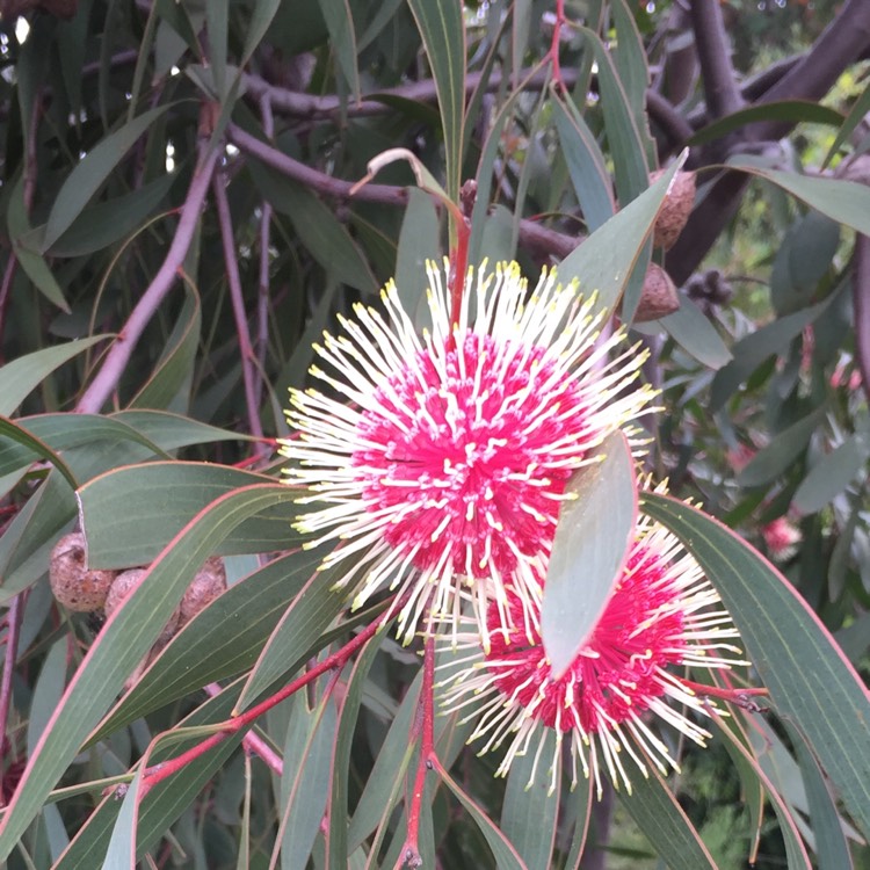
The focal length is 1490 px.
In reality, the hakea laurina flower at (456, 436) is 6.2 centimeters wide.
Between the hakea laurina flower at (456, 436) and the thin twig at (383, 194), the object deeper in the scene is the thin twig.
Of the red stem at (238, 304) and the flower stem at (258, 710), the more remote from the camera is the red stem.
